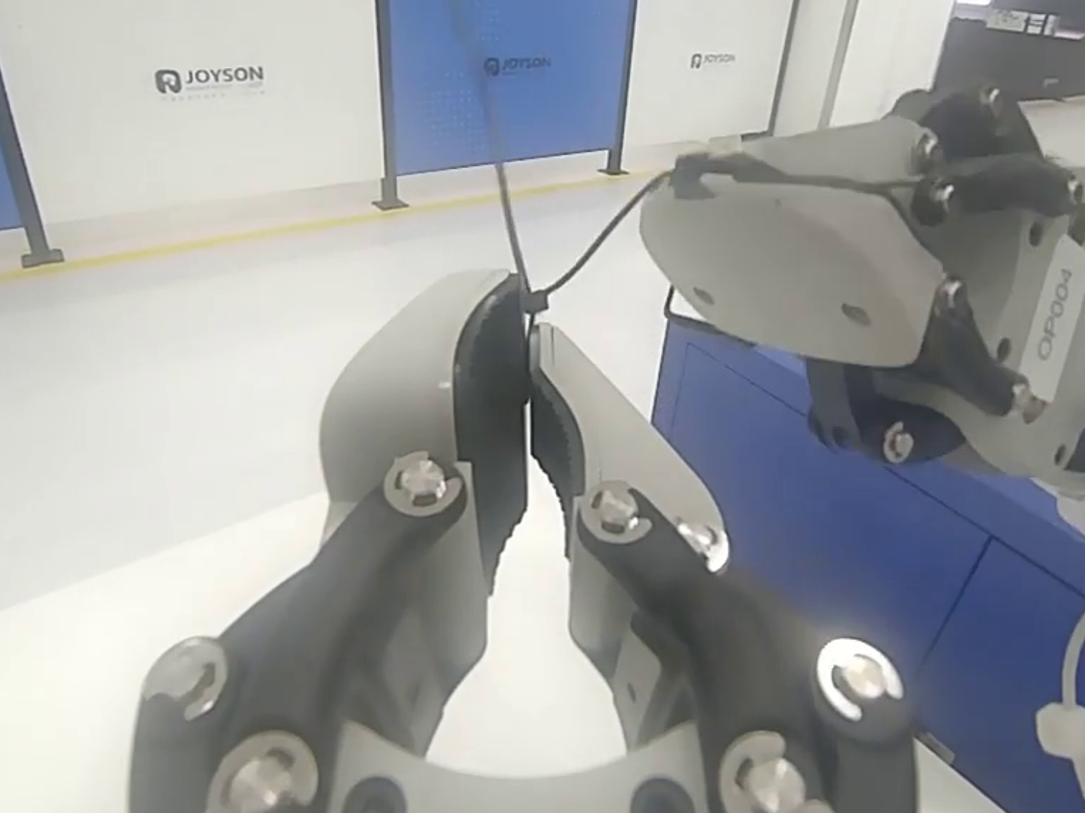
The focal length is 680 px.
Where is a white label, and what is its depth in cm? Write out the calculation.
Position in the image: (1071, 270)
Opposite edges: (1033, 393), (1078, 244)
Span in the image = sqrt((1078 - 1033)^2 + (393 - 244)^2) = 156 px
Real span: about 4.2 cm
Distance from the camera = focal length * real span / span in the image = 680 * 4.2 / 156 = 18.3 cm
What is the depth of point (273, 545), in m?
0.53
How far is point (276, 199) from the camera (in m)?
3.15
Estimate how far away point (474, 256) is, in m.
2.81
